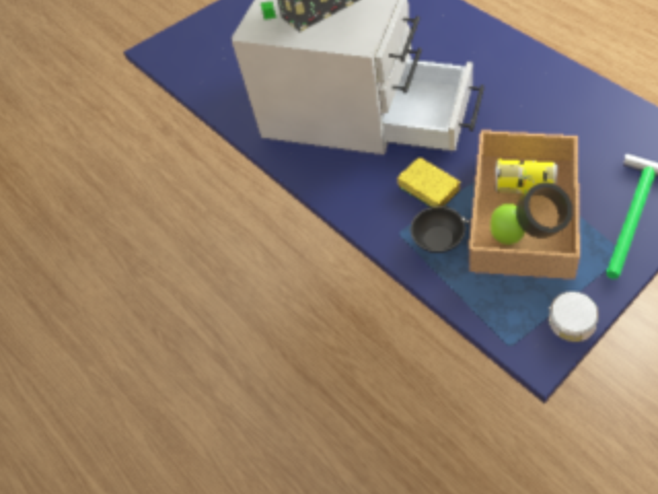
Input: Farther one, the sponge at 428,184 or the can at 574,315?
[a] the can
[b] the sponge
Output: b
Input: Does pixel 377,219 sit beyond the 0.6 metres mark from the camera?
[a] No
[b] Yes
Output: b
Input: Tell me how far into the scene pixel 346,60 sits, measured from the camera.
[a] 2.46 metres
[b] 1.41 metres
[c] 0.81 metres
[d] 0.46 metres
Output: b
Input: What's the distance from my viewpoint to pixel 504,243?
[a] 0.80 metres
[b] 1.39 metres
Output: b
Input: Camera distance of pixel 628,237?
[a] 0.86 metres
[b] 1.36 metres
Output: b
Input: How far off is pixel 311,64 from whoever took this picture?
[a] 1.45 metres
[b] 4.76 metres
[c] 2.62 metres
Output: a
Input: Pixel 311,64 is how far from the sponge at 428,184?
[a] 0.67 metres
[b] 0.17 metres
[c] 1.33 metres
[d] 0.33 metres
Output: d
